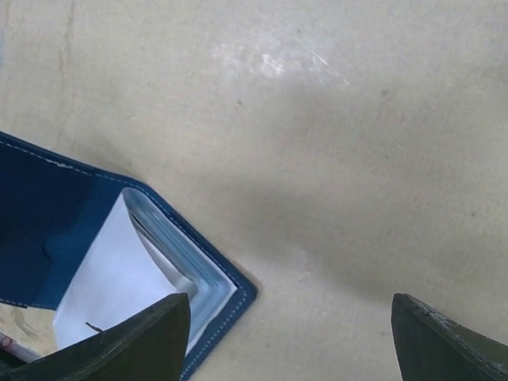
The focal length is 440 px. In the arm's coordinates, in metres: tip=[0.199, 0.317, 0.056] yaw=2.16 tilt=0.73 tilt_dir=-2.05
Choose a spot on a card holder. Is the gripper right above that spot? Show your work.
Card holder: at (8, 205)
Going straight down, the gripper lands at: (329, 274)
Gap right in the picture ≈ -0.140 m
Gap up in the picture ≈ 0.028 m
Picture right, in the arm's axes = (cos(yaw), sin(yaw)) = (cos(2.16), sin(2.16)) = (-0.556, 0.831)
Picture up, in the arm's axes = (-sin(yaw), cos(yaw)) = (-0.831, -0.556)
Move = gap right × picture right + gap up × picture up = -0.140 × (-0.556, 0.831) + 0.028 × (-0.831, -0.556) = (0.055, -0.132) m
Goal = tip + move = (0.199, 0.317) + (0.055, -0.132) = (0.254, 0.185) m
Length of the move = √(0.055² + (-0.132)²) = 0.143 m
Lined up (within 0.02 m)? 0.143 ≥ 0.02, so no
